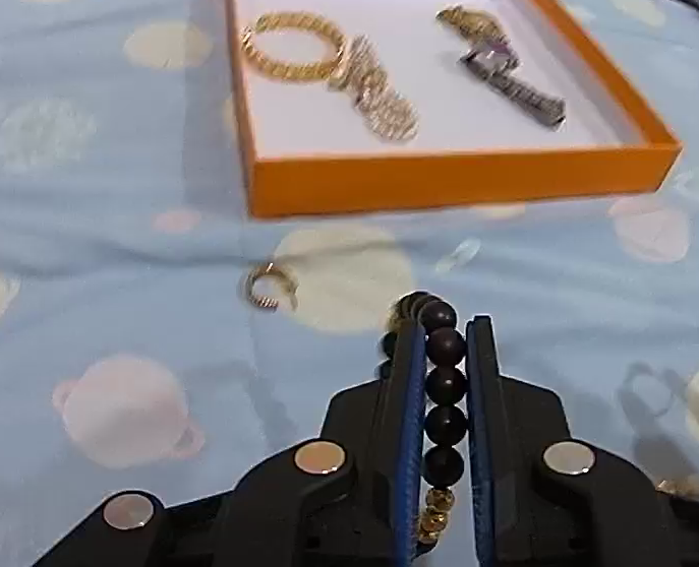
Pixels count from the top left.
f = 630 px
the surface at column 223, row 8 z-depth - 34.3 centimetres
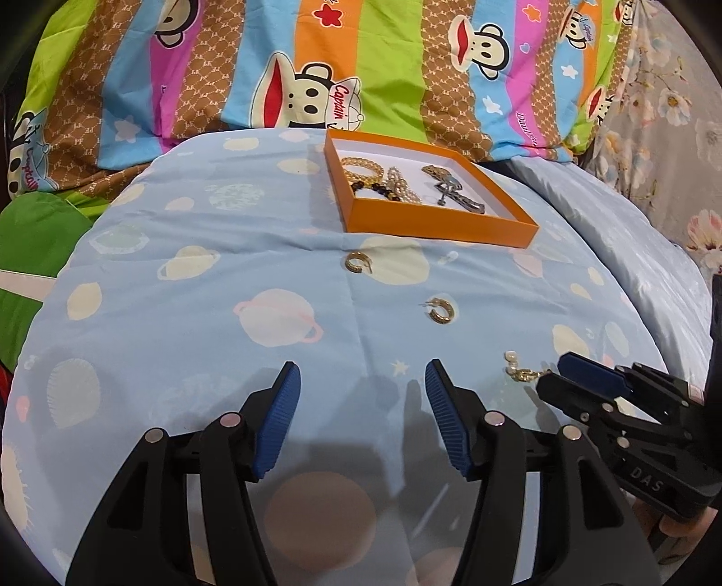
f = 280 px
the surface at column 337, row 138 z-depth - 33.6 centimetres
